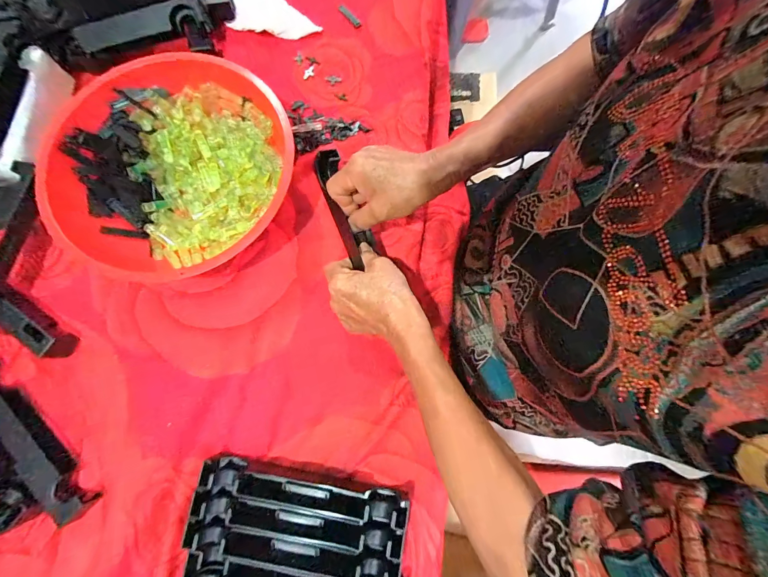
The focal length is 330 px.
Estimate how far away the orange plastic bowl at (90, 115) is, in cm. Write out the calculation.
Edge pixels: (36, 167), (293, 167)
Physical size ~ 28.0 cm
Size in the image = 293 - 36 = 257 px
Depth = focal length * physical size / size in the image = 330 * 28.0 / 257 = 36.0 cm
